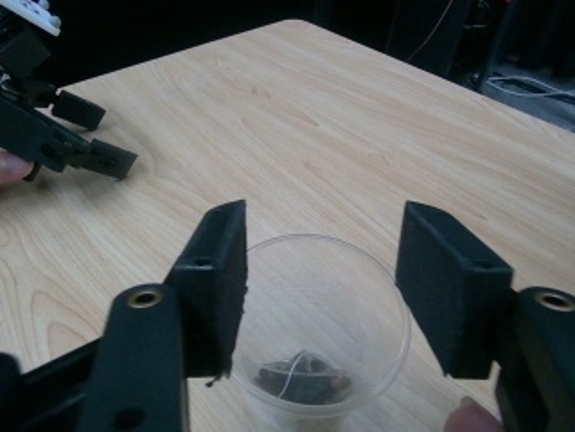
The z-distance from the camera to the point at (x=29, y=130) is 25.3 centimetres.
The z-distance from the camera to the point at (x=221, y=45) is 51.9 centimetres.
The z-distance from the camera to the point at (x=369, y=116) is 40.9 centimetres.
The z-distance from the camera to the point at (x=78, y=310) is 23.6 centimetres.
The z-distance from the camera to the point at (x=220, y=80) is 44.9 centimetres.
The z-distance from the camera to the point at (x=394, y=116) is 41.2 centimetres.
